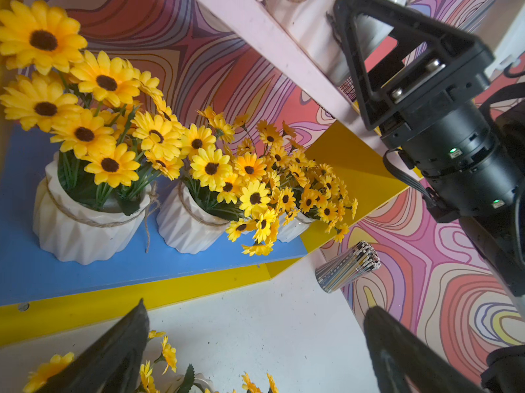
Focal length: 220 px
Prompt: If you covered the left half of this photo with your hand, would most of the blue board near (22, 273) still be visible? Format: JSON
Response: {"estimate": "no"}

Prompt: Nudging the blue board near (22, 273) so it sits nearer the image's vertical centre line means moving it which way, right or left? Format: JSON
Response: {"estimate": "right"}

